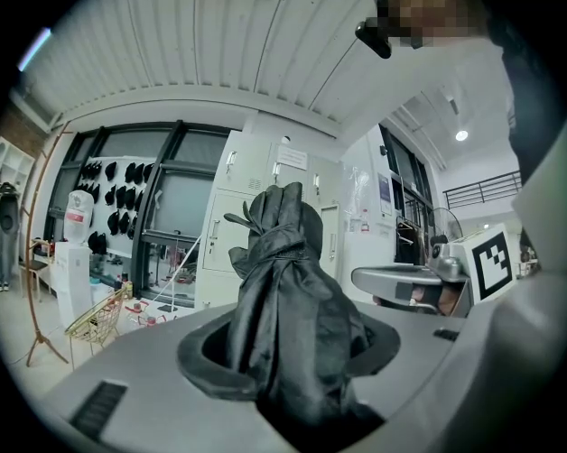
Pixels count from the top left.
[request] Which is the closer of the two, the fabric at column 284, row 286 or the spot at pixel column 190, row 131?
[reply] The fabric at column 284, row 286 is closest.
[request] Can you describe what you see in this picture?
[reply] A fisheye view of a bright indoor room shows a tied black bundle in front of pale lockers, with dark-framed windows, a wooden stand and a wire basket on the left, and a black-and-white square marker on the right.
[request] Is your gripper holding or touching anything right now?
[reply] A tied-up bundle of shiny black material sits at the gripper, but I can't tell whether it is being held or is a covering over part of the gripper.
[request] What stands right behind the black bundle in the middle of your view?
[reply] Pale metal lockers
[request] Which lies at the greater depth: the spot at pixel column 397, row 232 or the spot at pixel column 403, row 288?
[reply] the spot at pixel column 397, row 232
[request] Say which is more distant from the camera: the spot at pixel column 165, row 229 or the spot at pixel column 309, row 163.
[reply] The spot at pixel column 165, row 229, by depth.
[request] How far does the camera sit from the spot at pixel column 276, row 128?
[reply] Roughly 143 cm from the viewpoint.
